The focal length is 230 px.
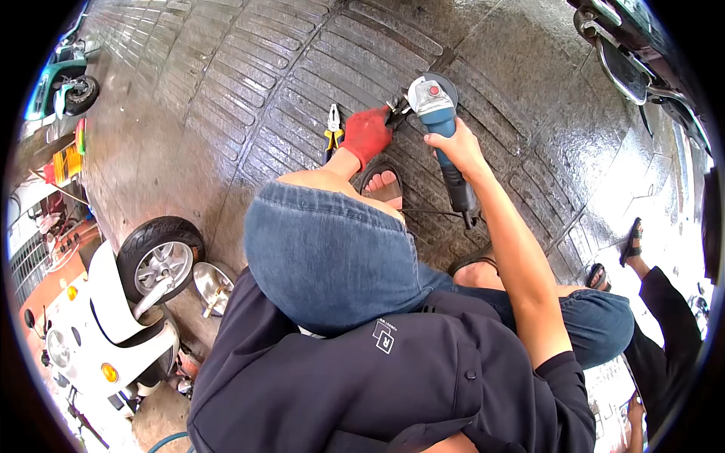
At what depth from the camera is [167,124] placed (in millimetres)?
553

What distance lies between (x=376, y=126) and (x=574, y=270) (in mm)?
860

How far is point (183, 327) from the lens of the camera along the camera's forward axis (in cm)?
97.0

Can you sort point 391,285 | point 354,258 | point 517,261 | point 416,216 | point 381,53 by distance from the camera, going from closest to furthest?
point 354,258 → point 391,285 → point 517,261 → point 381,53 → point 416,216

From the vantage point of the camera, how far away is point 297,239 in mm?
134

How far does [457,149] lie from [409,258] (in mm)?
250

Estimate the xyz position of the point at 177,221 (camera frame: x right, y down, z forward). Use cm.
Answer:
(-58.9, -1.3, 54.9)

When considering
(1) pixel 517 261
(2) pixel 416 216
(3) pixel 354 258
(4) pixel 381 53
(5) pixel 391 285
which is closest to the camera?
(3) pixel 354 258

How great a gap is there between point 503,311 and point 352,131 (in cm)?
43.5

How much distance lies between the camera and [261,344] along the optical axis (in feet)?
0.578

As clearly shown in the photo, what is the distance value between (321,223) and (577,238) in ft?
2.716

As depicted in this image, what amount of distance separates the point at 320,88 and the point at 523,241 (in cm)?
53.4

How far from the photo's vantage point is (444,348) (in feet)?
0.656

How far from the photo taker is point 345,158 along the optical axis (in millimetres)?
396

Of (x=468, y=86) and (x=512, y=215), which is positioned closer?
(x=512, y=215)

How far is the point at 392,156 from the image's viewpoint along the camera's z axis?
535 mm

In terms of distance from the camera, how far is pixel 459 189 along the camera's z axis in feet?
1.376

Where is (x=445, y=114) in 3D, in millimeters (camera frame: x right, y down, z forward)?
(145, -201, 371)

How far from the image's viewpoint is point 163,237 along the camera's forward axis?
508 mm

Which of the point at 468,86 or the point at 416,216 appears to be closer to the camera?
the point at 468,86

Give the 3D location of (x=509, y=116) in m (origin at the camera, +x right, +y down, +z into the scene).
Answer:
(0.350, -0.265, 0.439)

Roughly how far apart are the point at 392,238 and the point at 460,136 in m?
0.292
